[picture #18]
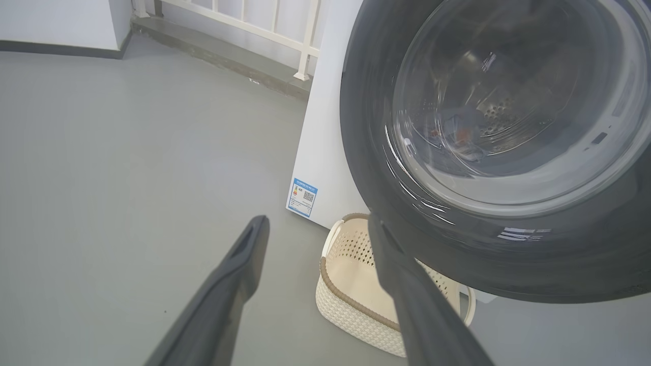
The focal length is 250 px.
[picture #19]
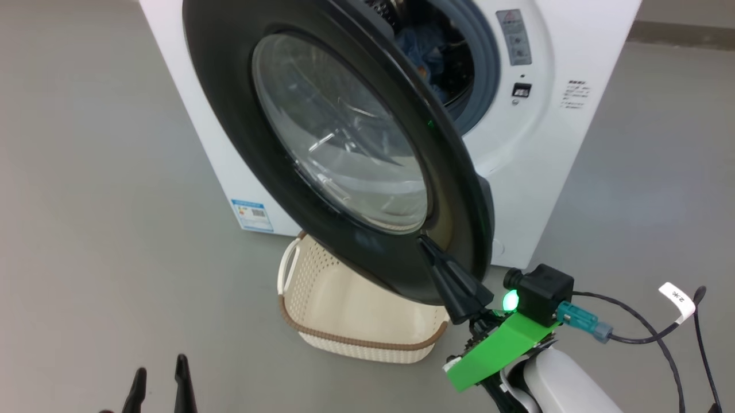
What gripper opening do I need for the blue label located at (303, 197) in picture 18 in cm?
6.2 cm.
